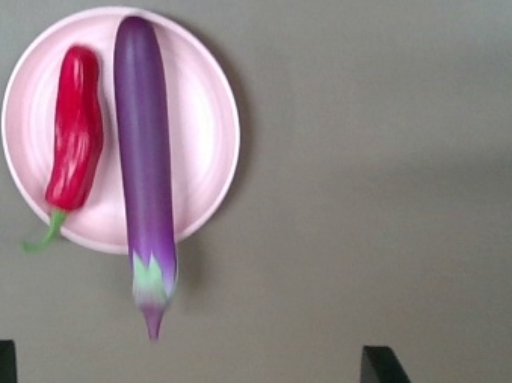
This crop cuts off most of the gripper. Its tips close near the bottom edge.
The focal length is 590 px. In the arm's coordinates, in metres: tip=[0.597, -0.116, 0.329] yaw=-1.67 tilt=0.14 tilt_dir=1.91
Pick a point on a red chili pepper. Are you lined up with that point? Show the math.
Red chili pepper: at (79, 125)
Where the gripper would land: (265, 175)
Offset right in the image: about -0.141 m
Offset up in the image: about 0.046 m
Image right, in the arm's axes = (cos(yaw), sin(yaw)) = (cos(-1.67), sin(-1.67)) = (-0.099, -0.995)
Image up, in the arm's axes = (-sin(yaw), cos(yaw)) = (0.995, -0.099)
Move = offset right * image right + offset up * image up = -0.141 * (-0.099, -0.995) + 0.046 * (0.995, -0.099) = (0.060, 0.136) m
Target = tip + move = (0.597, -0.116) + (0.060, 0.136) = (0.657, 0.020) m
Length of the move = sqrt(0.060^2 + 0.136^2) = 0.149 m
Lined up (within 0.02 m)? 0.149 >= 0.02, so no
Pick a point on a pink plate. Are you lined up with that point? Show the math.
Pink plate: at (203, 115)
Where the gripper would land: (265, 175)
Offset right in the image: about -0.049 m
Offset up in the image: about 0.050 m
Image right, in the arm's axes = (cos(yaw), sin(yaw)) = (cos(-1.67), sin(-1.67)) = (-0.099, -0.995)
Image up, in the arm's axes = (-sin(yaw), cos(yaw)) = (0.995, -0.099)
Move = offset right * image right + offset up * image up = -0.049 * (-0.099, -0.995) + 0.050 * (0.995, -0.099) = (0.055, 0.044) m
Target = tip + move = (0.597, -0.116) + (0.055, 0.044) = (0.652, -0.072) m
Length of the move = sqrt(0.055^2 + 0.044^2) = 0.070 m
Lined up (within 0.02 m)? 0.070 >= 0.02, so no
